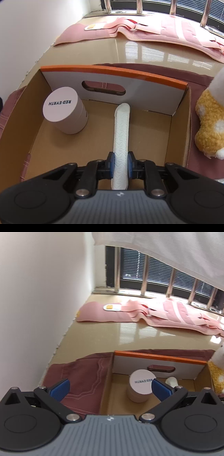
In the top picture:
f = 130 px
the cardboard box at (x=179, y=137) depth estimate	5.0 inches
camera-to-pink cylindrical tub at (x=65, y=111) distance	6.1 inches
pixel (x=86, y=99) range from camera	8.6 inches
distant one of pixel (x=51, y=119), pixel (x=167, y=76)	pixel (x=167, y=76)
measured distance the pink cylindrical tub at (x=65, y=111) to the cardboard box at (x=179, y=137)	5.5 inches
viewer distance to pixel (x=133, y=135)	7.0 inches
